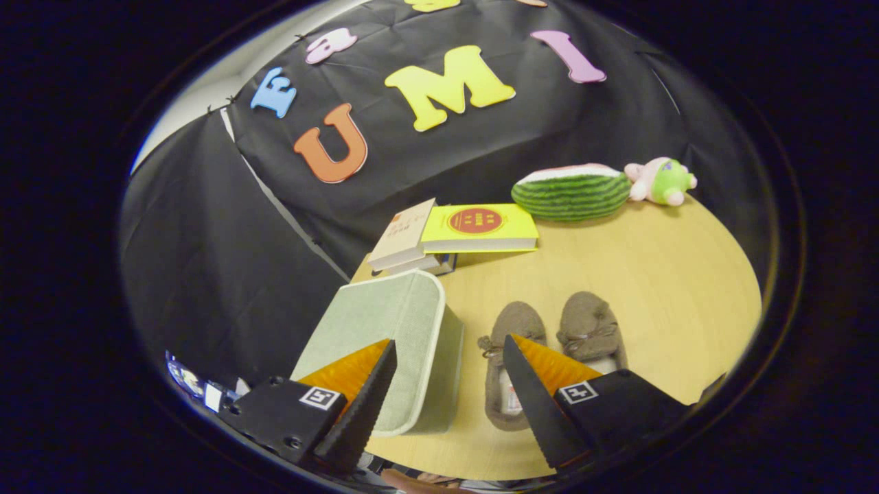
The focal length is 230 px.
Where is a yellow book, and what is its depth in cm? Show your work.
Location: (480, 227)
Endpoints: (423, 229), (534, 226)
Apparent size = √((534 − 423)² + (229 − 226)²) = 111 px
Physical size ≈ 27.5 cm
Distance from the camera = focal length × physical size / apparent size = 230 × 27.5 / 111 = 57.0 cm
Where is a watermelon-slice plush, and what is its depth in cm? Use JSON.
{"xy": [570, 192], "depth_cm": 43.1}
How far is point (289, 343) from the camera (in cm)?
76.2
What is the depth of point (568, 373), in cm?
8.7
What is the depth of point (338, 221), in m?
0.925
